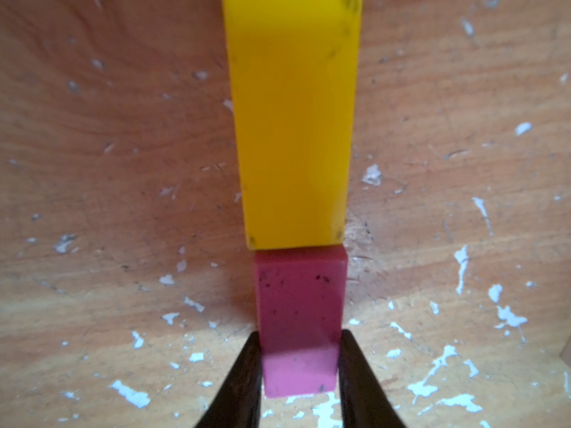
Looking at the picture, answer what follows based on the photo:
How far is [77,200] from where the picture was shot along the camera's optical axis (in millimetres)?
75

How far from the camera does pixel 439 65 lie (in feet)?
0.207

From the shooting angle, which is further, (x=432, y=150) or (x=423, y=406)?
(x=423, y=406)

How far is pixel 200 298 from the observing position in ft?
0.302

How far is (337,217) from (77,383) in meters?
0.125

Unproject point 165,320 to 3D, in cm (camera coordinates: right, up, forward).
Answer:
(-4.5, -3.8, 9.5)

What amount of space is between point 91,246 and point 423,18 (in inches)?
4.54

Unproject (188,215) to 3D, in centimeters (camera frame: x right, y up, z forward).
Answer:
(-3.0, 0.0, 7.8)

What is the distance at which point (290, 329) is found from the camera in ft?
0.267

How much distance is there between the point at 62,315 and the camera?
0.092 m

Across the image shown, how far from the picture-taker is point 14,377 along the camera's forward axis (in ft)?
0.340

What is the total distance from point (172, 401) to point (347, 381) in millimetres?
87

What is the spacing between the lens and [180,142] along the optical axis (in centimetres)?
6.9

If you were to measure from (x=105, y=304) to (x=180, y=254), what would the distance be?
0.034 metres

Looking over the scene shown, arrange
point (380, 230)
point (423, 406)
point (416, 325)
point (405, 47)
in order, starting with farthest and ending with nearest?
point (423, 406) → point (416, 325) → point (380, 230) → point (405, 47)

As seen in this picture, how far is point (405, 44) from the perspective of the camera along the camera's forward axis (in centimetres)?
6.1

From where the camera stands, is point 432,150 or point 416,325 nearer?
point 432,150
